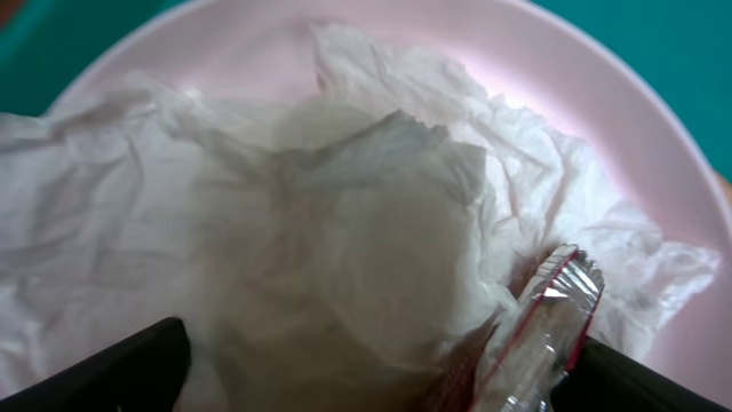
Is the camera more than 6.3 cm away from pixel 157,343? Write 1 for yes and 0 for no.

1

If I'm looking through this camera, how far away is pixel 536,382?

7.6 cm

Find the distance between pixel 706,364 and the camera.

9.1 cm

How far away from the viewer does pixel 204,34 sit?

8.5 cm

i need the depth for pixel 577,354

8.1 cm

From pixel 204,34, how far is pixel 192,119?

2.0 cm

